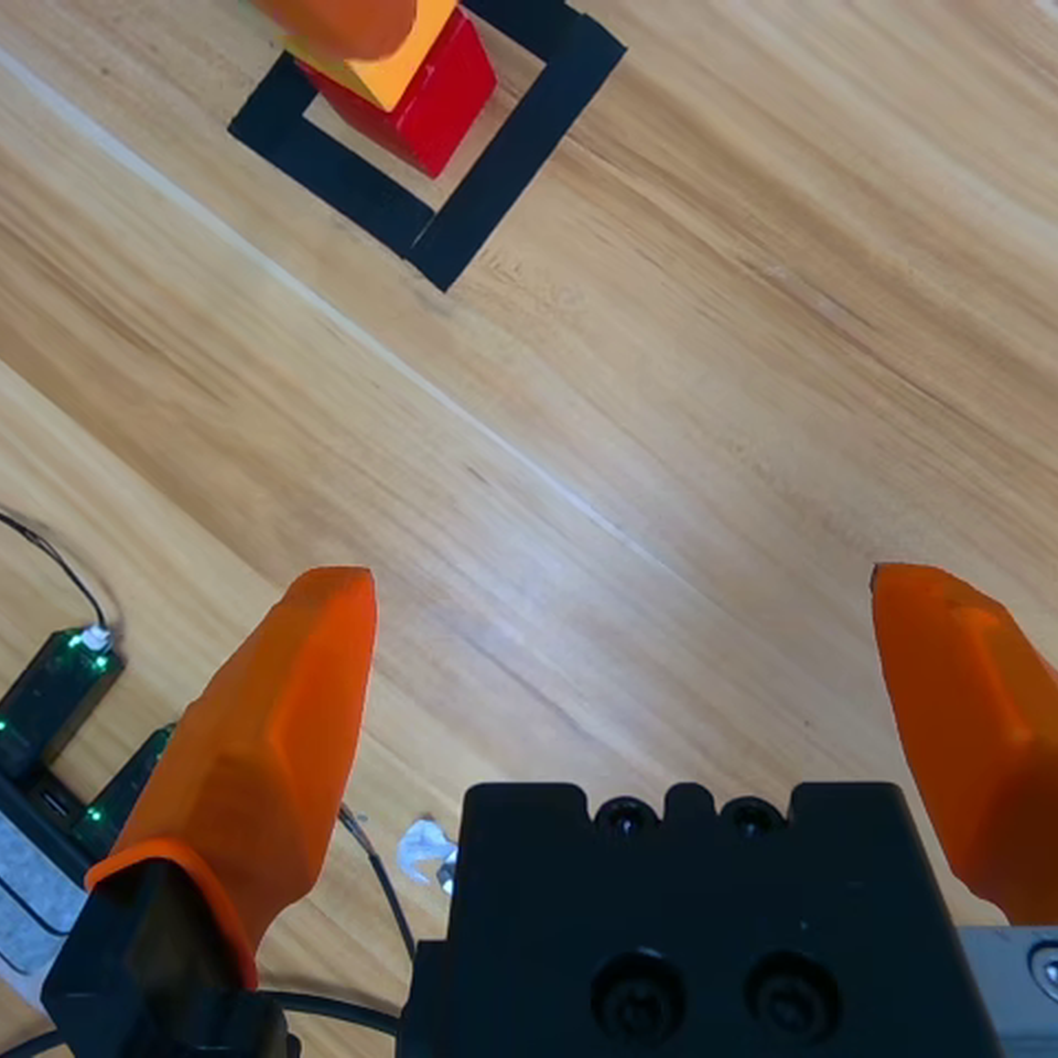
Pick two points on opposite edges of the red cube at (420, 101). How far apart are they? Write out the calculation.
Real size: about 5.0 cm
Opposite edges: (353, 125), (494, 75)
Size in the image = sqrt((494 - 353)^2 + (125 - 75)^2) = 150 px
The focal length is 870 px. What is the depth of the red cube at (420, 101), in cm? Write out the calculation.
Distance = focal length * real size / size in the image = 870 * 5.0 / 150 = 29.0 cm
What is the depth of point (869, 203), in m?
0.280
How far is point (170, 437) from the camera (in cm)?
31.2
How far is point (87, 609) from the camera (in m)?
0.318
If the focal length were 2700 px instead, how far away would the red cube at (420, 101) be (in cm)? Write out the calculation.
Distance = focal length * real size / size in the image = 2700 * 5.0 / 150 = 90.0 cm
